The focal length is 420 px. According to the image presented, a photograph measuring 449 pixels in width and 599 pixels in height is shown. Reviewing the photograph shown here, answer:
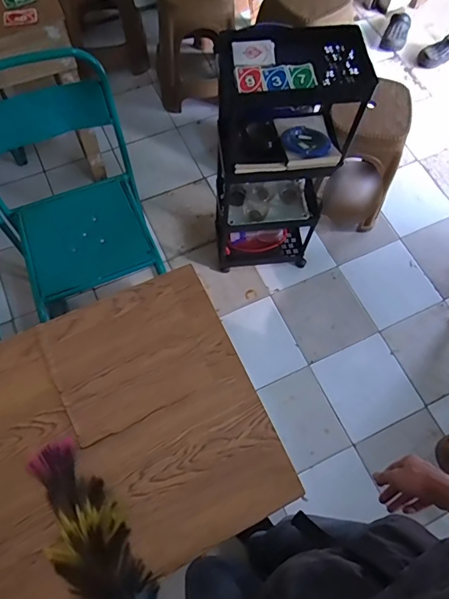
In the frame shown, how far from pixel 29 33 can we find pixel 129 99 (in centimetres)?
75.8

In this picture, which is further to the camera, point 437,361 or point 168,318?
point 437,361

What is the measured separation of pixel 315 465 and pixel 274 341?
1.414 feet

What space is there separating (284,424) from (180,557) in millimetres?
804

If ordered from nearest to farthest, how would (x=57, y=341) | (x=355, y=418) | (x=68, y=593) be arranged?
(x=68, y=593), (x=57, y=341), (x=355, y=418)

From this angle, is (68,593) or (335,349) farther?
(335,349)

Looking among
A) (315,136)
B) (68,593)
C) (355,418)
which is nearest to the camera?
(68,593)

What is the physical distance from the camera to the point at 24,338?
0.798 meters

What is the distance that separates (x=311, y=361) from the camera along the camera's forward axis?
4.915 ft

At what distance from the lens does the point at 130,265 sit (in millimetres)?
1159

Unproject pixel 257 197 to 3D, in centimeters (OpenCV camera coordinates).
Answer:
(10.8, -33.0, 137.9)

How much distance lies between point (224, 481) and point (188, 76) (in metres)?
1.989

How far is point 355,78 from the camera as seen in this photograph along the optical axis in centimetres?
97.6

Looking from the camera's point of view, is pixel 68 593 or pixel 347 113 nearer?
pixel 68 593

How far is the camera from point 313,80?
2.987ft

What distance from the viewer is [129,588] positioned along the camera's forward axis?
635mm

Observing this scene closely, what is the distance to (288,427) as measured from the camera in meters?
1.427

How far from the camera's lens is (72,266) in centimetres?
114.2

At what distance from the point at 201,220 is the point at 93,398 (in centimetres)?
109.8

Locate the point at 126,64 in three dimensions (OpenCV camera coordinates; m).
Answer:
(-0.431, -1.033, 1.868)

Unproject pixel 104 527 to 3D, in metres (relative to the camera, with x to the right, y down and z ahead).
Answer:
(-0.188, 0.356, 0.664)

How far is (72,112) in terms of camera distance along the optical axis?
3.526ft

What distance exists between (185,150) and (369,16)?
3.979ft
